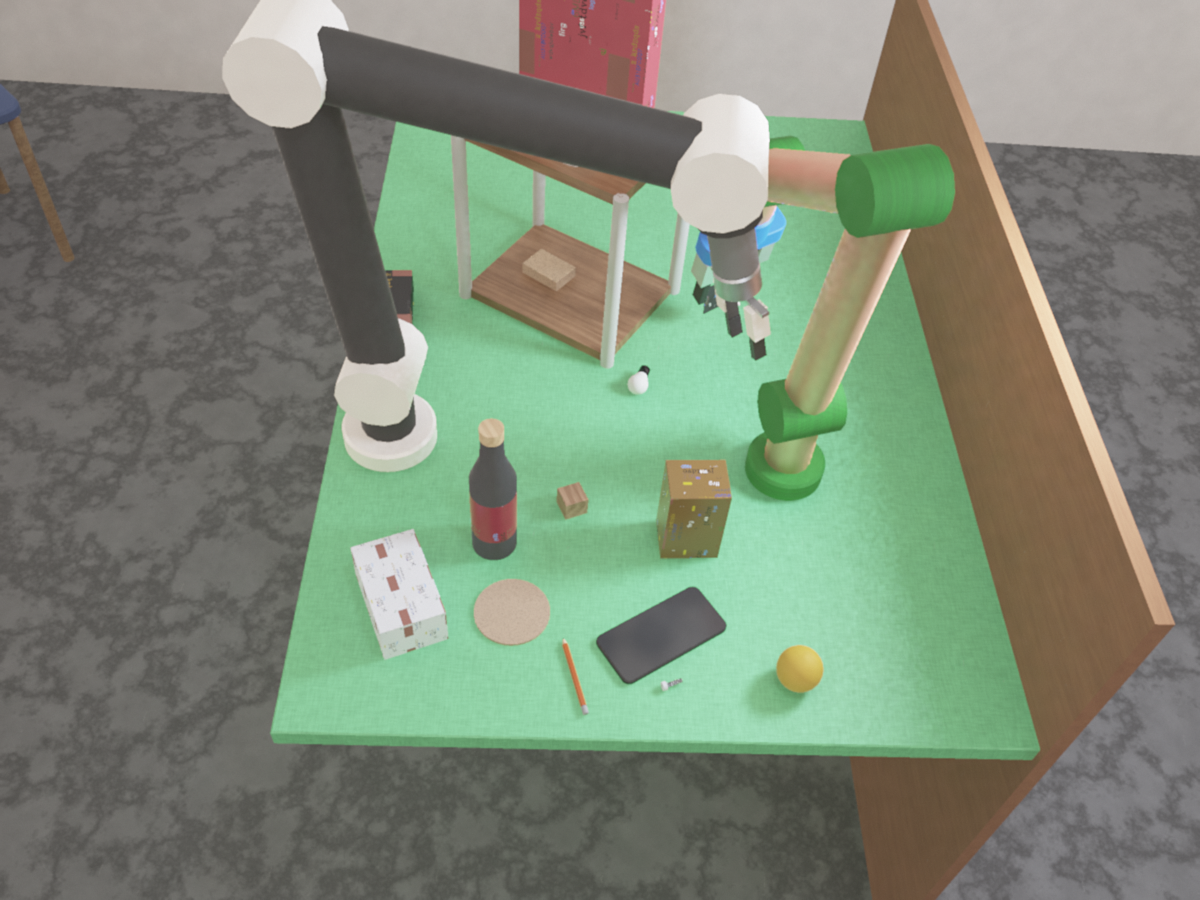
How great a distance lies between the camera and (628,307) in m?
1.758

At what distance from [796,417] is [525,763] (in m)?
0.996

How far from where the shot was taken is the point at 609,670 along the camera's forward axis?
1352 mm

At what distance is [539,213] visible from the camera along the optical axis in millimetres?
1860

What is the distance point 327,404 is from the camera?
2638 millimetres

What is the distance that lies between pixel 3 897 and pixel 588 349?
1370mm

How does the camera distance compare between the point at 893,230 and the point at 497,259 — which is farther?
the point at 497,259

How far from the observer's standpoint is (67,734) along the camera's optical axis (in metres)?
2.065

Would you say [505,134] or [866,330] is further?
[866,330]

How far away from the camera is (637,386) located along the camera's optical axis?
5.366 ft

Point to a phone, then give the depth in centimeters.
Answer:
(660, 634), 138.0 centimeters

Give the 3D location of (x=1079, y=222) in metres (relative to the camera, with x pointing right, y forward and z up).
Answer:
(1.436, 3.279, 0.681)

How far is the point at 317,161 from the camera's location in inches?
46.43

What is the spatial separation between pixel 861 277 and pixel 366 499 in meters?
0.722

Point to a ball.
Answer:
[799, 668]

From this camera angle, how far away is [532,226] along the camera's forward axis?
1.889 metres

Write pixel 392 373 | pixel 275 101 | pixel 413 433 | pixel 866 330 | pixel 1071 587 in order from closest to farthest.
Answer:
pixel 275 101 < pixel 1071 587 < pixel 392 373 < pixel 413 433 < pixel 866 330

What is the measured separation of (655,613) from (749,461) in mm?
278

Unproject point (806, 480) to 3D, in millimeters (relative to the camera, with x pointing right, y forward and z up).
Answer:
(287, 1522, -42)
